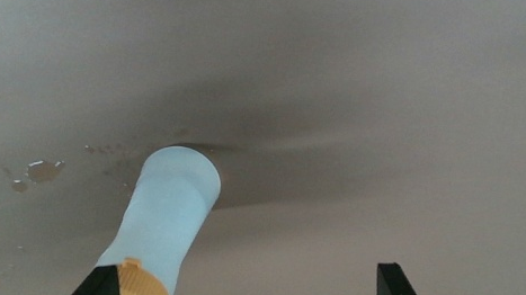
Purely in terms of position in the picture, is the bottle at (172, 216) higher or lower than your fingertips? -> The bottle at (172, 216) is higher in the picture.
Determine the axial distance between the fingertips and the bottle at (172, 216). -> Measured along the approach axis, the fingertips are short of the bottle at (172, 216) by 15.6 cm.
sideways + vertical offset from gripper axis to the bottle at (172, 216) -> To line the gripper up with the bottle at (172, 216) in its own frame, it should move 6.6 cm to the left and 3.7 cm down.
